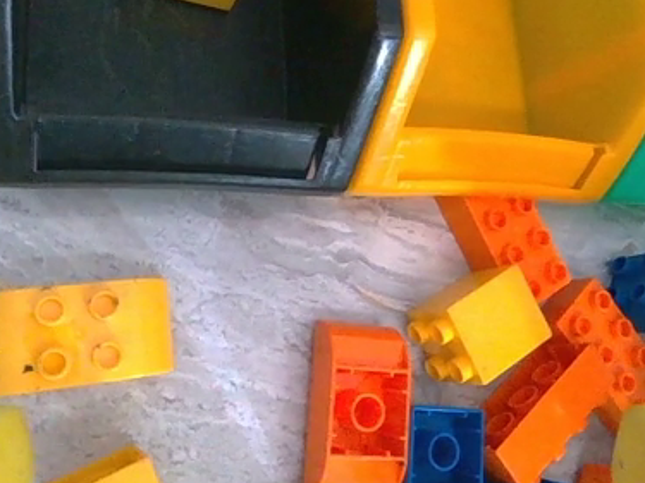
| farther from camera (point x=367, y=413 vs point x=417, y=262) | Point x=417, y=262 |
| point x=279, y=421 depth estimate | 9.9 inches |
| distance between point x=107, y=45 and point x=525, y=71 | 7.5 inches |
